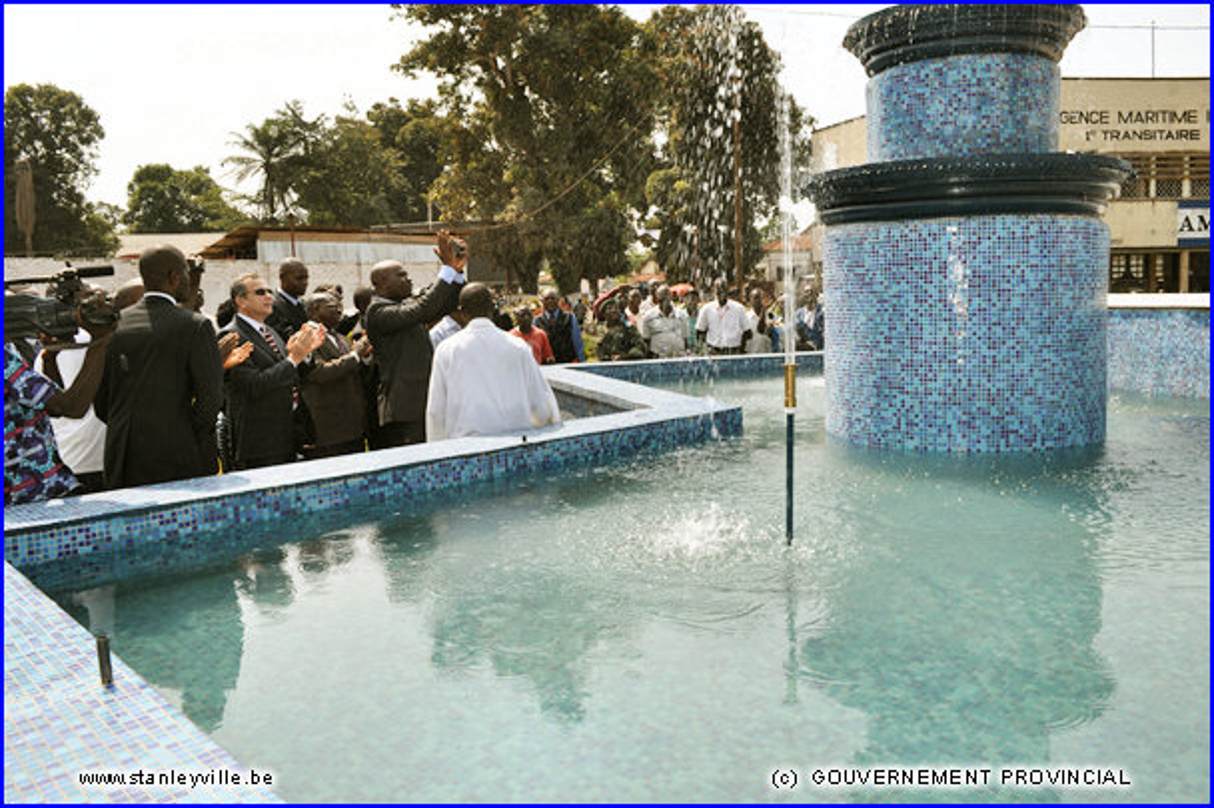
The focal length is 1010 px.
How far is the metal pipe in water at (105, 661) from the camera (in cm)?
260.0
